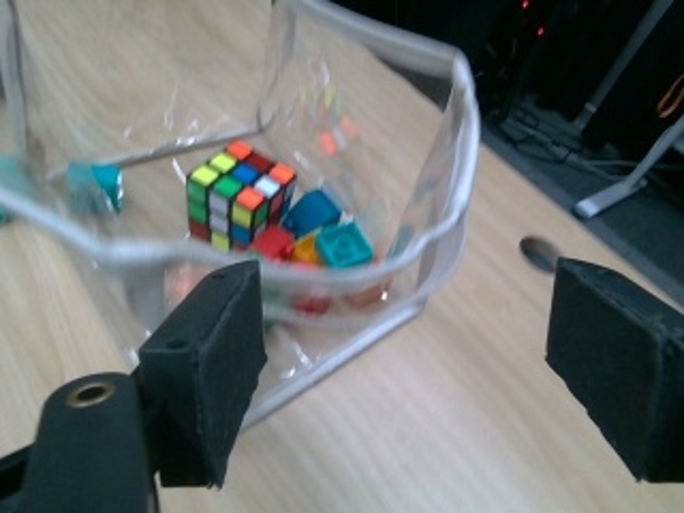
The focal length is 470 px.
- distance camera to the point at column 507, row 210: 480 millimetres
- distance camera to the cube at column 231, row 191: 319 millimetres
- distance camera to the point at column 509, row 24: 1764 millimetres
- distance camera to the point at column 524, row 392: 339 millimetres
- distance camera to the point at column 197, row 437: 68 millimetres
- distance camera to the point at column 535, row 396: 338 millimetres
- the point at column 608, row 157 depth value: 1981 millimetres
